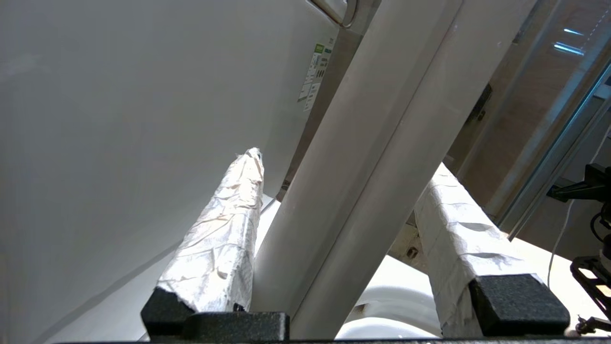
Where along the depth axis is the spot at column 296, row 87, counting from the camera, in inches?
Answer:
Looks like 13.3 inches.
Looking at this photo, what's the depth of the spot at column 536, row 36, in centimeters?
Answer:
Its depth is about 122.8 centimeters.
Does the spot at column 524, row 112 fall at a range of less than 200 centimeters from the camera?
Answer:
Yes
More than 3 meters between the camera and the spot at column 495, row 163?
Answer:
No
